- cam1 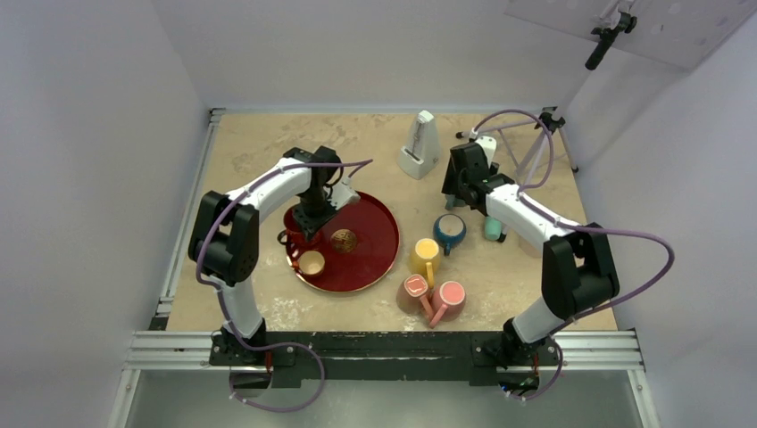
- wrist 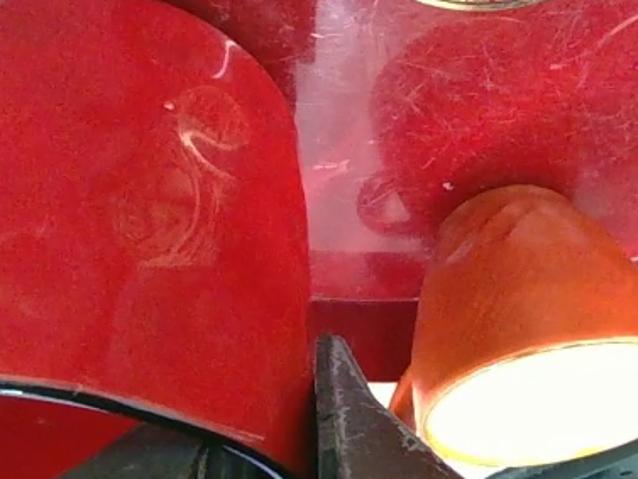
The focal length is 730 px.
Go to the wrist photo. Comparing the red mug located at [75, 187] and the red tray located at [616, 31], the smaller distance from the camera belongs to the red mug.
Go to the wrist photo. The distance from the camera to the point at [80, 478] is 7.7 centimetres.
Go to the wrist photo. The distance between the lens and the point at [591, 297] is 15.3 centimetres.
